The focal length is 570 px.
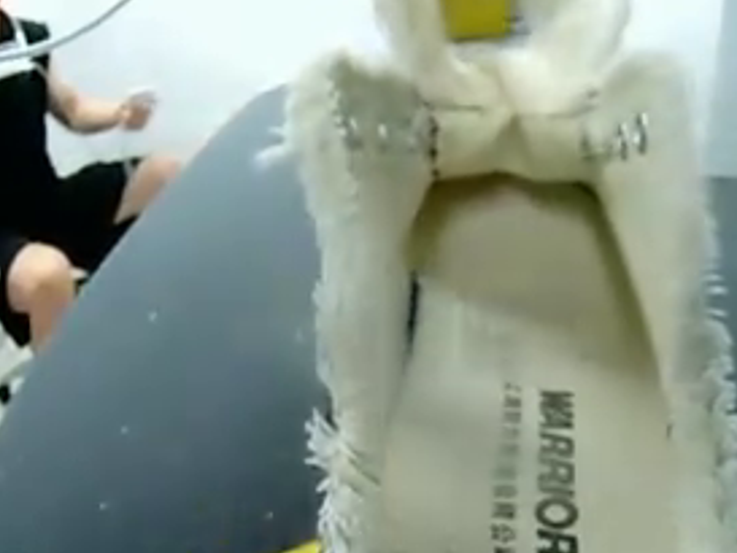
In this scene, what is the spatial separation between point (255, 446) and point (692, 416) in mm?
125

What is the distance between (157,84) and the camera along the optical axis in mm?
1566

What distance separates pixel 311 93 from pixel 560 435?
3.63 inches

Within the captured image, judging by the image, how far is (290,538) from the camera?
0.136 m

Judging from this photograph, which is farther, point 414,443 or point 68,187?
point 68,187

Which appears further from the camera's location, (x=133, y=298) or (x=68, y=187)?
(x=68, y=187)

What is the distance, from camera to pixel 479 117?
7.14 inches

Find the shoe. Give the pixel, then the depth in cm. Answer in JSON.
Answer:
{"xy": [533, 311], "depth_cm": 14.7}

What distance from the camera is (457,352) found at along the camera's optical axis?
0.142m

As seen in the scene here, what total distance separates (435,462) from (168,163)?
1.289 m

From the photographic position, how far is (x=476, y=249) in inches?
6.53

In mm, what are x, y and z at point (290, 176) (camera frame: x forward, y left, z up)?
(366, 52, 64)

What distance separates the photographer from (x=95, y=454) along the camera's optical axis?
17.4 cm

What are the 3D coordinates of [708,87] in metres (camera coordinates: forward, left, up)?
(0.285, -0.192, 0.120)

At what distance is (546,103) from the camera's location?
0.174m

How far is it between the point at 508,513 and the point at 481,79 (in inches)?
5.54

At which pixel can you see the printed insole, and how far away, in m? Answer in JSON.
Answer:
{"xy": [538, 524], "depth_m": 0.103}

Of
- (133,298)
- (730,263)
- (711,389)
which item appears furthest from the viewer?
(133,298)

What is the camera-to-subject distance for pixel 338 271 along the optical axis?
10.7 centimetres
